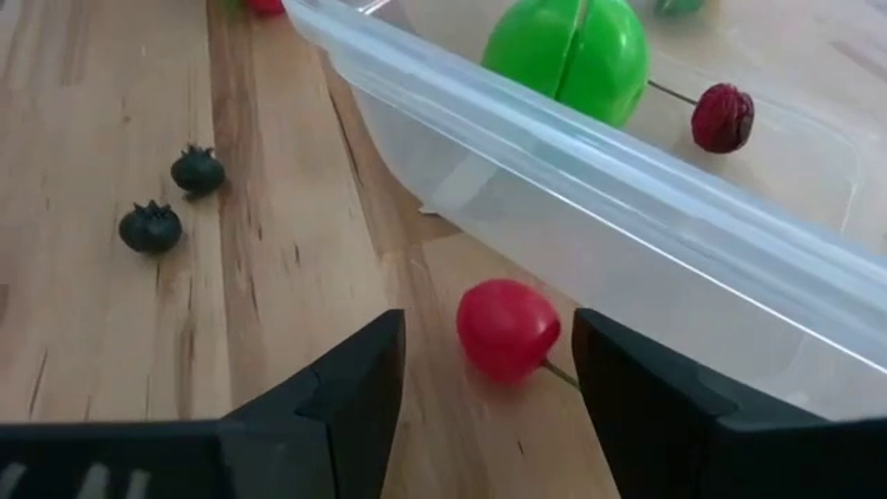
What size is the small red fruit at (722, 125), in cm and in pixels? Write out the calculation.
True span ≈ 2.3 cm
Edges: (722, 83), (722, 153)
Apparent span = 153 − 83 = 70 px
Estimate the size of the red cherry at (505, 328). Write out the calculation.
True span ≈ 2.5 cm
Edges: (463, 295), (543, 359)
Apparent span = √((543 − 463)² + (359 − 295)²) = 102 px
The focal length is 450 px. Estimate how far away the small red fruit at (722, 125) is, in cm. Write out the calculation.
Depth = focal length × true span / apparent span = 450 × 2.3 / 70 = 14.8 cm
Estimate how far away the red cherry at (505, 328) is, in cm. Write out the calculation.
Depth = focal length × true span / apparent span = 450 × 2.5 / 102 = 11.0 cm
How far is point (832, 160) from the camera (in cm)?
16.5
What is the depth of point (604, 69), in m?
0.123
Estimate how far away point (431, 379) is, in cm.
11.7
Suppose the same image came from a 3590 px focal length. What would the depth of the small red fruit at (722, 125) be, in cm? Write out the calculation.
Depth = focal length × true span / apparent span = 3590 × 2.3 / 70 = 118.0 cm
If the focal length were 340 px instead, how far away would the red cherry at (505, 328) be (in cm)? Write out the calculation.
Depth = focal length × true span / apparent span = 340 × 2.5 / 102 = 8.3 cm
